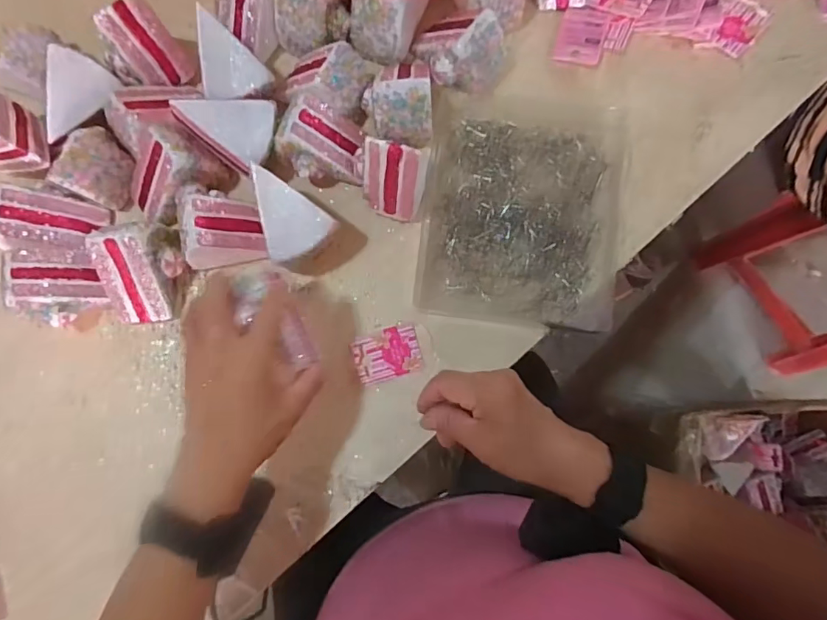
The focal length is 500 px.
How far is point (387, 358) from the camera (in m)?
0.463
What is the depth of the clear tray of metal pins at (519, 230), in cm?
48.2
